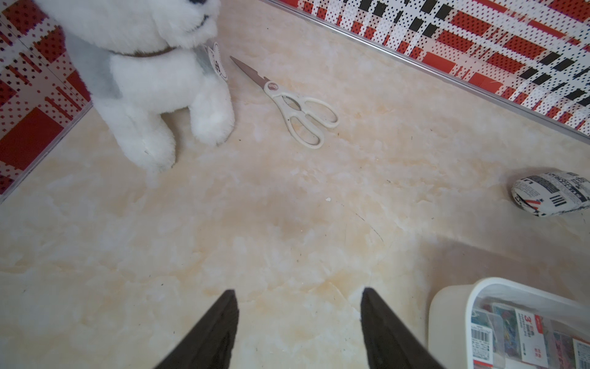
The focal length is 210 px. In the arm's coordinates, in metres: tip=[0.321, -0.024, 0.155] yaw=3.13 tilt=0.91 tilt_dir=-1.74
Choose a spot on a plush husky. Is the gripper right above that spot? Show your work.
Plush husky: pixel (153, 80)
Where the gripper would land: (272, 289)
Gap right in the image ≈ -0.118 m
Gap up in the image ≈ 0.156 m
Image right, in the arm's axes = (cos(yaw), sin(yaw)) = (cos(3.13), sin(3.13)) = (-1.000, 0.012)
Image up, in the arm's axes = (-sin(yaw), cos(yaw)) = (-0.012, -1.000)
Move = gap right × image right + gap up × image up = -0.118 × (-1.000, 0.012) + 0.156 × (-0.012, -1.000) = (0.116, -0.157) m
New position = tip + move = (0.321, -0.024) + (0.116, -0.157) = (0.437, -0.181) m
Length of the move = √(0.116² + (-0.157)²) = 0.195 m
Lined up (within 0.02 m)? 0.195 ≥ 0.02, so no
